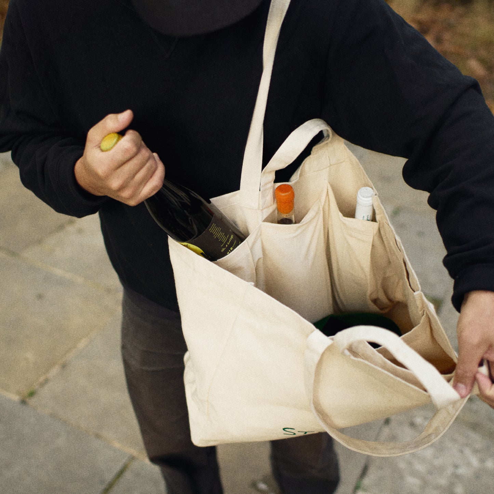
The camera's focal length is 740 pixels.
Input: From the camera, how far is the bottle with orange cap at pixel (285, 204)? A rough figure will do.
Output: I'd say 104 centimetres.
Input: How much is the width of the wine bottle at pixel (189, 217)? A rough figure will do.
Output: 7 centimetres, roughly.
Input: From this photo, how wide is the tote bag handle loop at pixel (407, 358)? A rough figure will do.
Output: About 21 centimetres across.
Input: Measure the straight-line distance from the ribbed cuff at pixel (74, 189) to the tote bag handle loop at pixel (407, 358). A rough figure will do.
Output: Around 53 centimetres.
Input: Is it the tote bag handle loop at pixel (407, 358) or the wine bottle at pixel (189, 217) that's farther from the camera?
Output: I'd go with the wine bottle.
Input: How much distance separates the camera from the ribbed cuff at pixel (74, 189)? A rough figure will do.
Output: That's 106 centimetres.
